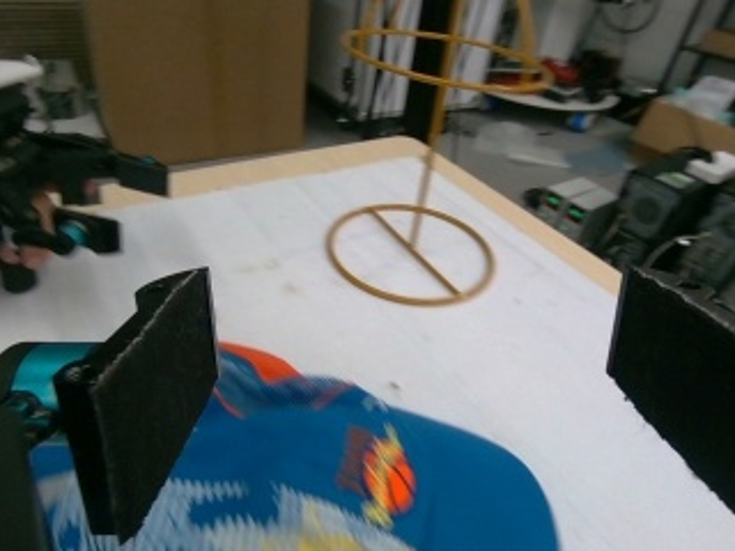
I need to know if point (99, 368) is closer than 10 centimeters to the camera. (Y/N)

Y.

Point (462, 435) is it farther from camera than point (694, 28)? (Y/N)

N.

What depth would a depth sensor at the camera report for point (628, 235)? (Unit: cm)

153.1 centimeters.

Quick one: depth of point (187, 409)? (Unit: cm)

8.6 centimeters.

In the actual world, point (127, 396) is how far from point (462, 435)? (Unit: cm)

25.8 centimeters.

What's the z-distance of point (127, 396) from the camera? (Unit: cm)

6.7 centimeters.

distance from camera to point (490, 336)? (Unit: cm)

40.0 centimeters.

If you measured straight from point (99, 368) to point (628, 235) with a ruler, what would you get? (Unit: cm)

169.3 centimeters.

